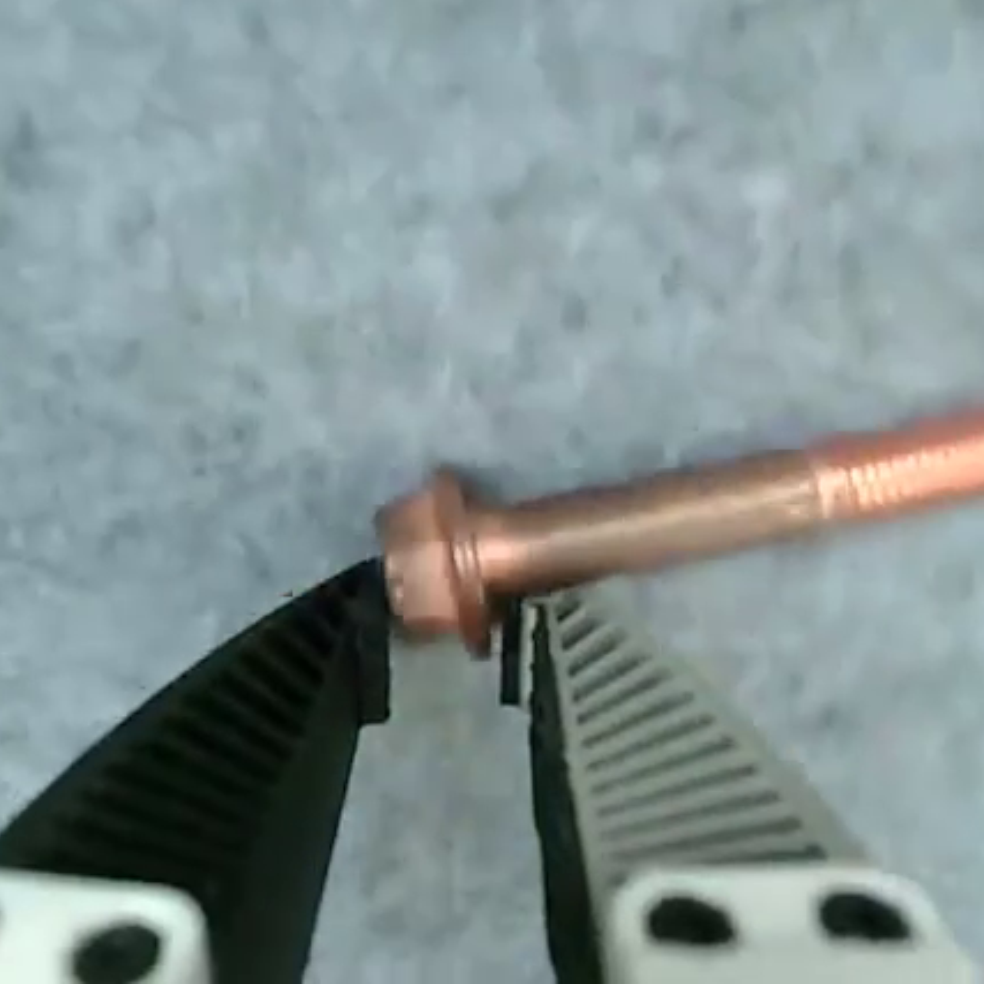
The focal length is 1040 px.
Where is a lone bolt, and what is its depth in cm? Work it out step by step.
Position in the image: (717, 503)
Opposite edges: (384, 569), (974, 499)
Apparent span = sqrt((974 - 384)^2 + (569 - 499)^2) = 594 px
Actual span ≈ 6.7 cm
Depth = focal length * actual span / apparent span = 1040 * 6.7 / 594 = 11.7 cm
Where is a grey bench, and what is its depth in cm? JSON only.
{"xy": [49, 155], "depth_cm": 9.6}
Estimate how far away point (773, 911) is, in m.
0.07
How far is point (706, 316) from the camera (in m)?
0.11
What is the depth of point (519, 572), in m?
0.12
